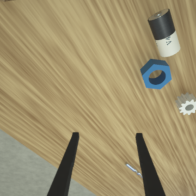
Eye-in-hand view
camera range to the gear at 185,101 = 0.233 m
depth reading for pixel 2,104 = 0.289 m
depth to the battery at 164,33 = 0.172 m
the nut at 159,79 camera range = 0.226 m
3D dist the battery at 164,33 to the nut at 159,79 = 0.074 m
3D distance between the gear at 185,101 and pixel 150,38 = 0.116 m
